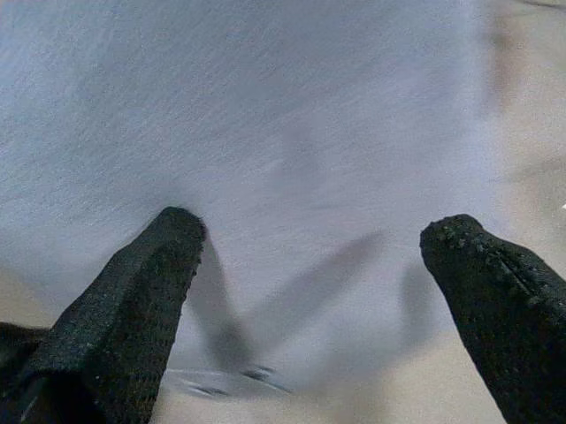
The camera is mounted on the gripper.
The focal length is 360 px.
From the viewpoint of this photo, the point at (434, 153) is 11 cm away.
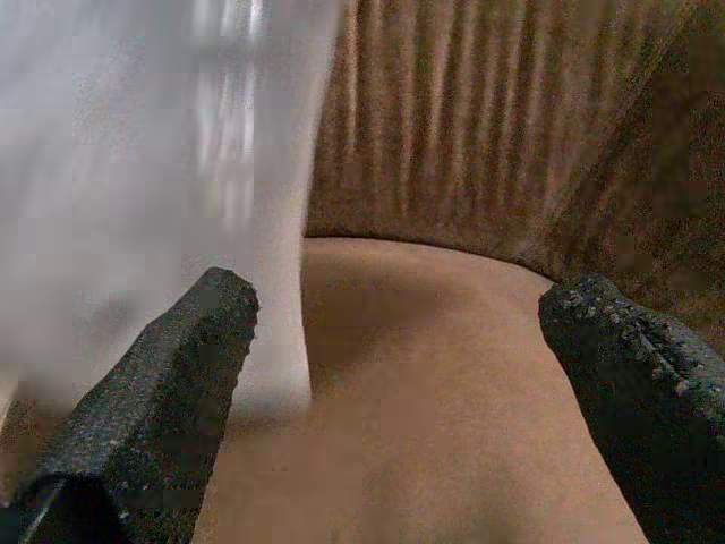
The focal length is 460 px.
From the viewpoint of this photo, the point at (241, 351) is 10 cm away.
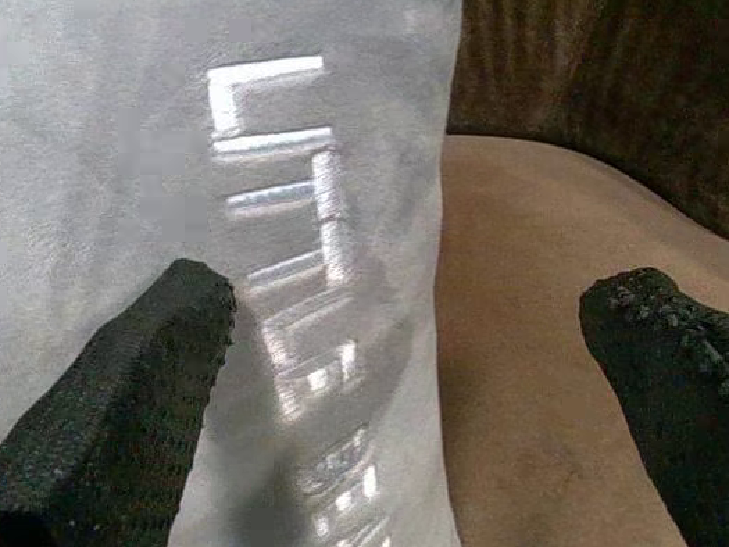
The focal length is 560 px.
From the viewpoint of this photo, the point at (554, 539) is 38 cm away.
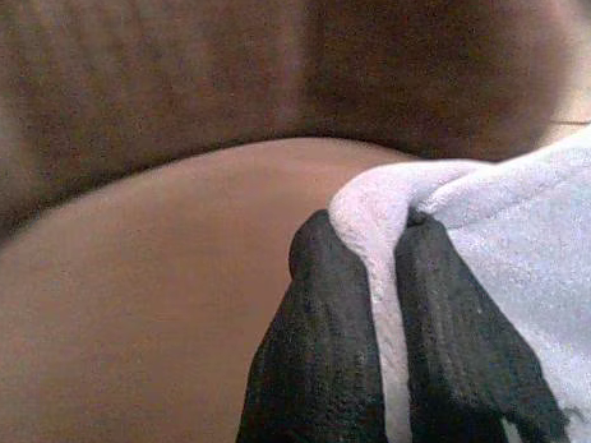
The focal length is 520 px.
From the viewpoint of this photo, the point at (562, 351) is 9 cm away.
